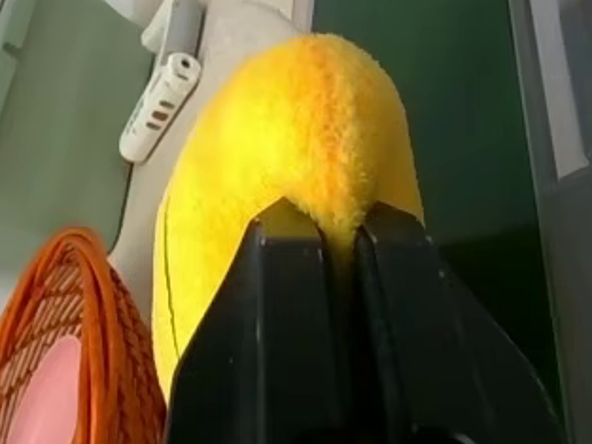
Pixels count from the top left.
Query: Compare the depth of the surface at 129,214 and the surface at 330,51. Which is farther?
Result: the surface at 129,214
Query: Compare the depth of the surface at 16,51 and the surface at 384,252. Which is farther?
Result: the surface at 16,51
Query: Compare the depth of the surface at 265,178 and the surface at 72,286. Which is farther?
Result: the surface at 72,286
